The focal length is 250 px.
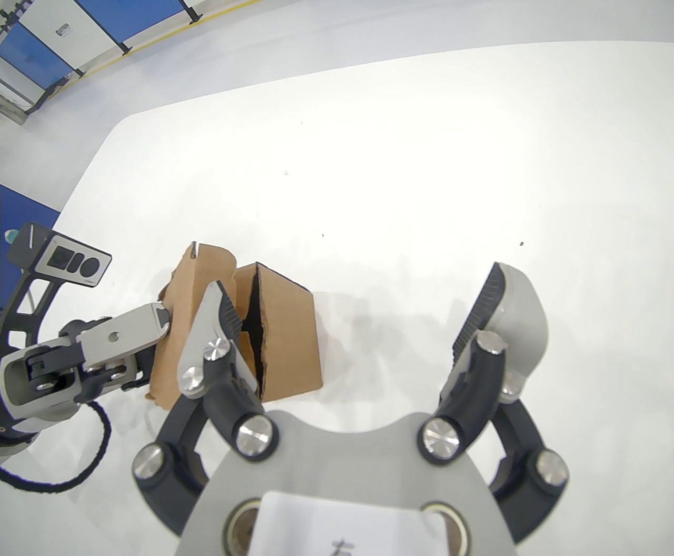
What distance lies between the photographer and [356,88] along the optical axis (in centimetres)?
32.9

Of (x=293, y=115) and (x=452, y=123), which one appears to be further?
(x=293, y=115)

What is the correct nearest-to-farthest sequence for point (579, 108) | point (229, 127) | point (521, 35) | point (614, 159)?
point (614, 159)
point (579, 108)
point (229, 127)
point (521, 35)

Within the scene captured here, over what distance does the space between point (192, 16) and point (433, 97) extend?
12.939 ft

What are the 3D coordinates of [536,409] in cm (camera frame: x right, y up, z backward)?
(12.3, -8.8, -15.7)

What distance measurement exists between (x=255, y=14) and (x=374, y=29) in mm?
1455

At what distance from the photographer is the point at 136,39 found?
9.786ft

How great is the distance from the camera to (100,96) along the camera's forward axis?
2.624 meters

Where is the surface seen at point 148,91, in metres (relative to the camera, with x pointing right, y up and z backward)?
(-1.826, 1.686, -2.212)

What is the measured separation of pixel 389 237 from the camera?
0.232m

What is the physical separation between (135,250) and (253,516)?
40.2 centimetres

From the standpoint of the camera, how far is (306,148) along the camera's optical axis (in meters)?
0.311

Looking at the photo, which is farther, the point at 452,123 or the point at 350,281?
the point at 452,123

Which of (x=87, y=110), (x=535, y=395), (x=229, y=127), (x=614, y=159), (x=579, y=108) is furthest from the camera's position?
(x=87, y=110)

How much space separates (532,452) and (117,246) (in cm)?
48.3

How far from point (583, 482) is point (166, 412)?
327 millimetres

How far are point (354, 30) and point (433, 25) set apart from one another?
1.697 feet

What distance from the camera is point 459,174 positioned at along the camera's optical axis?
233mm

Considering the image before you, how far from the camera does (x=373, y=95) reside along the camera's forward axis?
12.36 inches

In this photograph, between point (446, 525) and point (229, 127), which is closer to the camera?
point (446, 525)

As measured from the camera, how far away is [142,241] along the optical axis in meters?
0.339

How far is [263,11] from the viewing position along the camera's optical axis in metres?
2.151

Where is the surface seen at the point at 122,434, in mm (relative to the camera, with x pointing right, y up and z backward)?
(-224, -166, -239)
